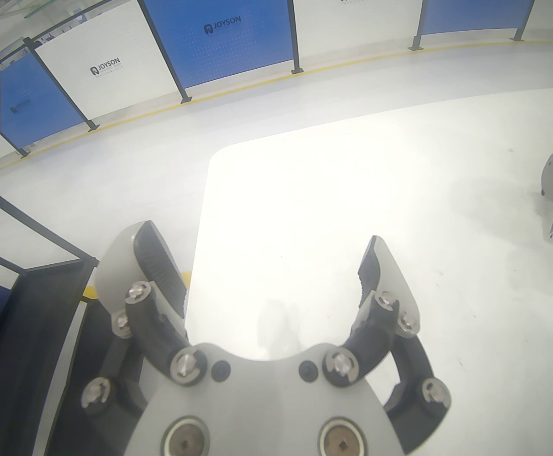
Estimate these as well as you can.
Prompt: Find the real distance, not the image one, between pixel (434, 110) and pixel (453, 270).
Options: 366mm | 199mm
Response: 366mm

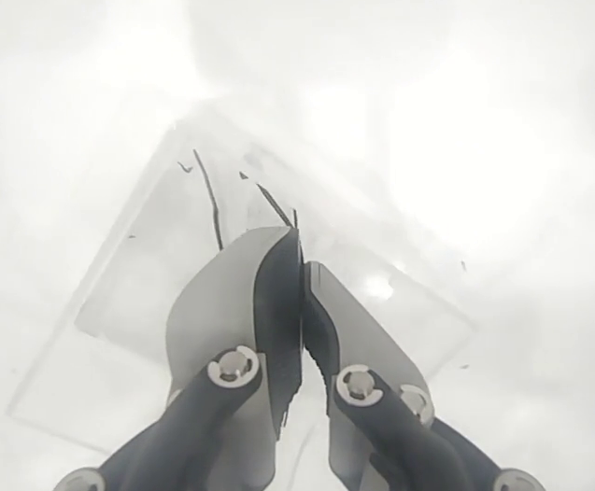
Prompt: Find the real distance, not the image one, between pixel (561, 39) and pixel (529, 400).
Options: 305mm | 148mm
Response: 148mm

